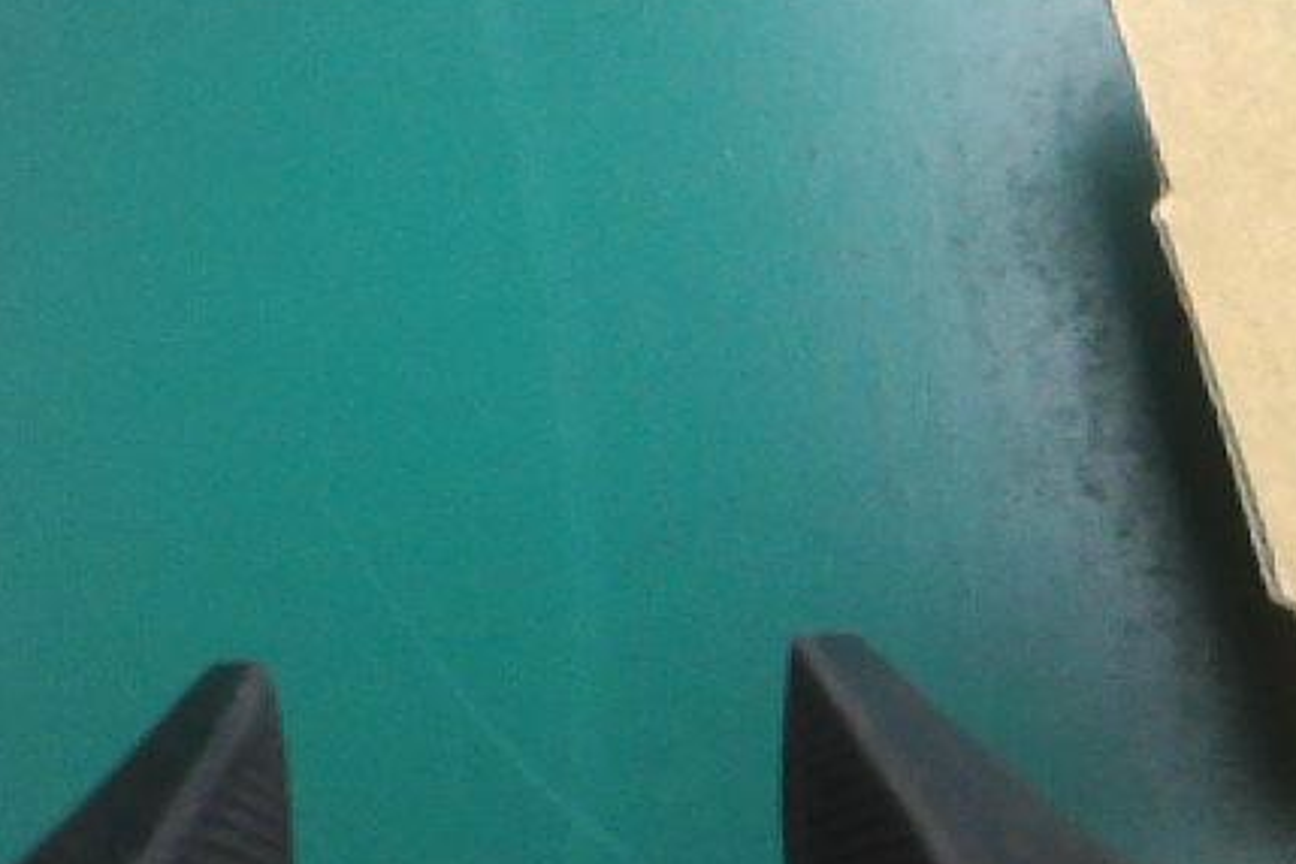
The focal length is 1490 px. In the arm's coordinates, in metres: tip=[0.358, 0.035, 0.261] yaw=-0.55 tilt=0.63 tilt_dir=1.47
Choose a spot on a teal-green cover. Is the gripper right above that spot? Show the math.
Teal-green cover: at (499, 240)
Where the gripper would land: (815, 694)
Offset right in the picture ≈ -0.065 m
Offset up in the picture ≈ 0.104 m
Picture right, in the arm's axes = (cos(yaw), sin(yaw)) = (cos(-0.55), sin(-0.55)) = (0.853, -0.523)
Picture up, in the arm's axes = (-sin(yaw), cos(yaw)) = (0.523, 0.853)
Move = offset right · picture right + offset up · picture up = -0.065 · (0.853, -0.523) + 0.104 · (0.523, 0.853) = (-0.001, 0.123) m
Goal = tip + move = (0.358, 0.035) + (-0.001, 0.123) = (0.357, 0.158) m
Distance to move = √((-0.001)² + 0.123²) = 0.123 m
Lined up (within 0.02 m)? 0.123 ≥ 0.02, so no
